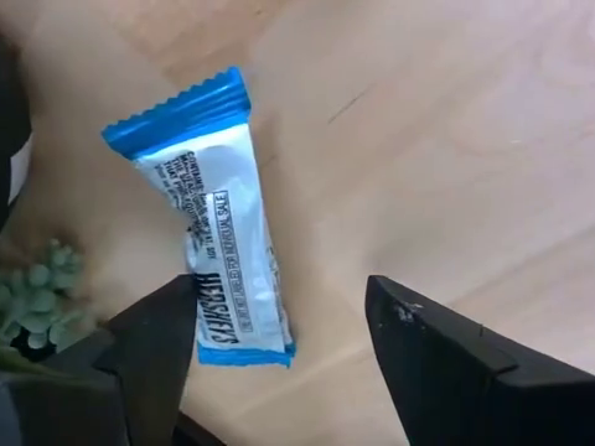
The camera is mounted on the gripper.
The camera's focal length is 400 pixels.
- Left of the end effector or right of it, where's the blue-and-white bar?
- left
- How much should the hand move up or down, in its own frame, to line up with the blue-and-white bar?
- 2.2cm up
